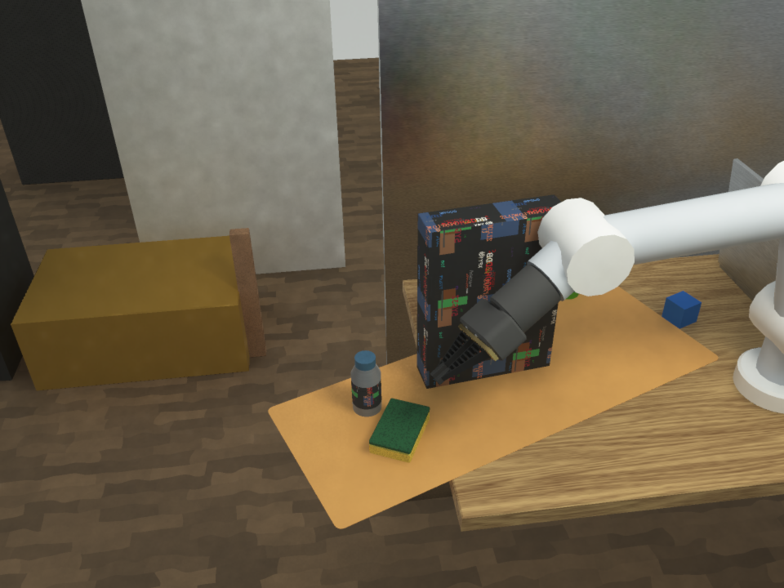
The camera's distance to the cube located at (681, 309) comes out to 49in.
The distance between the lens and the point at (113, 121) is 103in.
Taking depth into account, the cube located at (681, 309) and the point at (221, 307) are 61in apart.
